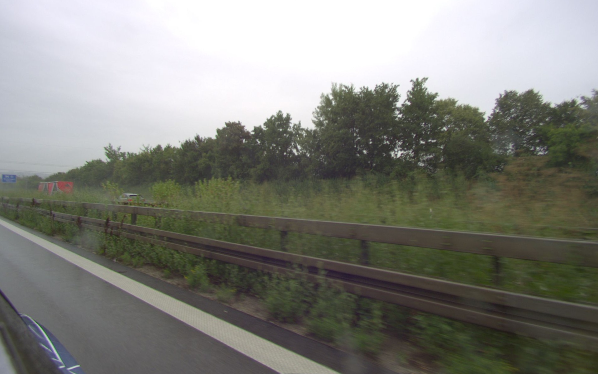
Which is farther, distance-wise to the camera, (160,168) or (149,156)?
(149,156)

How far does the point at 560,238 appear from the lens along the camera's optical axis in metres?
2.85

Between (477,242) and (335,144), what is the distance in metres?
33.9

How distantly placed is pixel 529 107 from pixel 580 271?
29.8 m

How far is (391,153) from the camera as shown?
114 feet

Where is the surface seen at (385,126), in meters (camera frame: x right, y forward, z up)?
(9.20, 31.31, 5.87)

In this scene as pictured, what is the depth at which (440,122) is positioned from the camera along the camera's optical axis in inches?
1183

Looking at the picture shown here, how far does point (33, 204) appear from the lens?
1639 cm

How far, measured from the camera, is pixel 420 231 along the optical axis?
343cm

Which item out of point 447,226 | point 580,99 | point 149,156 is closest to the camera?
point 447,226

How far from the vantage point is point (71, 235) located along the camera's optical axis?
9.94 m

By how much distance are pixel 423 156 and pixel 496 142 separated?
6.18m

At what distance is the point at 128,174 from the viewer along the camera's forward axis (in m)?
73.6

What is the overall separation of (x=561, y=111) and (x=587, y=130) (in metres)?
4.41

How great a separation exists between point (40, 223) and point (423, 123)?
95.7ft

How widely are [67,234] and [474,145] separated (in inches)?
1122

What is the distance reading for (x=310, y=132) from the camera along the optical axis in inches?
1552

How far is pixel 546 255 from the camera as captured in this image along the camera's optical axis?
2374mm

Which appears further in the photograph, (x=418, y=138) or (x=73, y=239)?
(x=418, y=138)

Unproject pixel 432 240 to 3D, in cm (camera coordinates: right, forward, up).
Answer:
(131, 296, -50)

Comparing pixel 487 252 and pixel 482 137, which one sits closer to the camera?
pixel 487 252

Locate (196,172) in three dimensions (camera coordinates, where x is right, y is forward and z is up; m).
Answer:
(-17.13, 54.18, 2.31)

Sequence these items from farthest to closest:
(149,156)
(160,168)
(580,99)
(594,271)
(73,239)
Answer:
(149,156)
(160,168)
(580,99)
(73,239)
(594,271)
